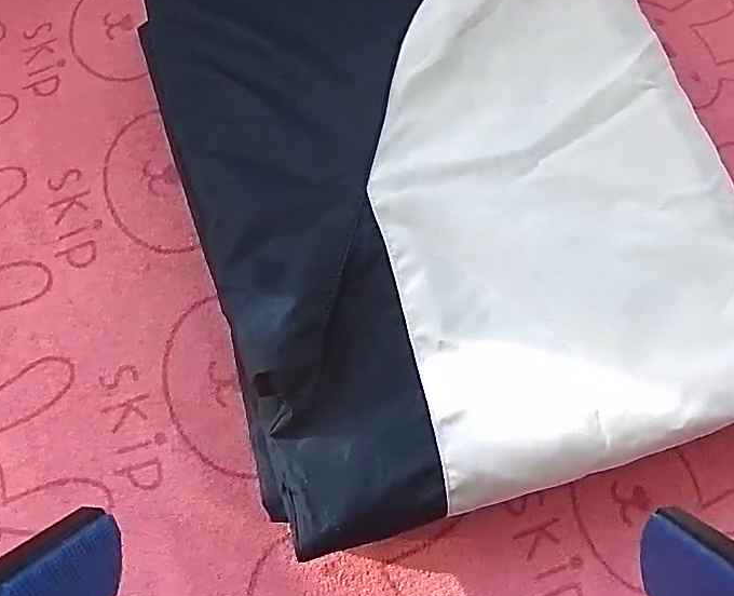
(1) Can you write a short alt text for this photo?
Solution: A folded piece of fabric lies on a patterned cloth, between the two tips of a gripper.
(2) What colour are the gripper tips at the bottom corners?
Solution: The gripper tips are blue with black edges.
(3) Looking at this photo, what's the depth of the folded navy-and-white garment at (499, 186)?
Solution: 30.7 cm.
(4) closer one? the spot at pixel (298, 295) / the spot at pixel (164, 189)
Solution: The spot at pixel (298, 295).
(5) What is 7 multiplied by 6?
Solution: 42
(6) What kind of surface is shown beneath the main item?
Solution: A soft, printed fabric
